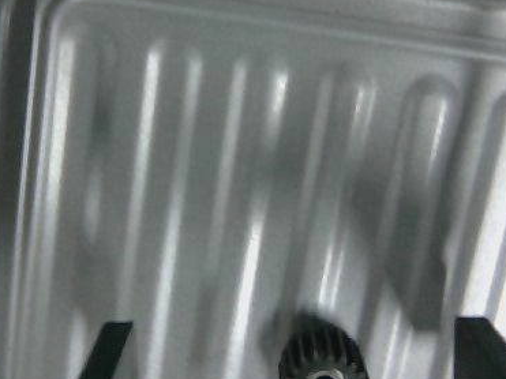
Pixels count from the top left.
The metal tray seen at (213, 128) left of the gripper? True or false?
True
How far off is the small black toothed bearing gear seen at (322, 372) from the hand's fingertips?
1.3 centimeters
